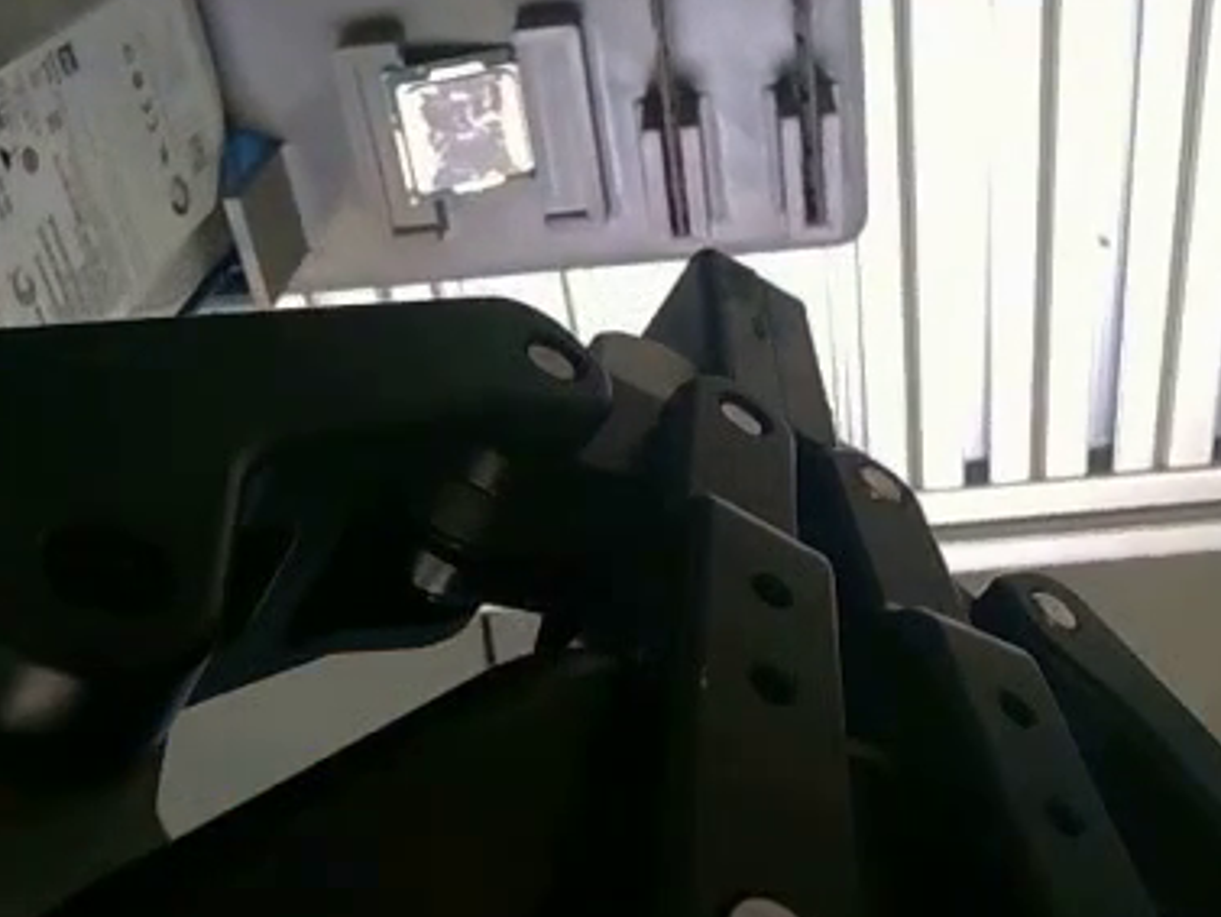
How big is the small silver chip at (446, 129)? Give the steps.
Physical span ≈ 3.5 cm
Edge pixels: (396, 138), (527, 115)
Span in the image = √((527 − 396)² + (138 − 115)²) = 133 px
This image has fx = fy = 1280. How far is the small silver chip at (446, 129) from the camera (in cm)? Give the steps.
Depth = focal length × physical span ÷ span in the image = 1280 × 3.5 ÷ 133 = 33.7 cm
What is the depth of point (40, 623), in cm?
6.7
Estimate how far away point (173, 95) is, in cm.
31.2
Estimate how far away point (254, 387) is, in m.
0.094
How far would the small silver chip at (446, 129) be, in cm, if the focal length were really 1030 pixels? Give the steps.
Depth = focal length × physical span ÷ span in the image = 1030 × 3.5 ÷ 133 = 27.1 cm
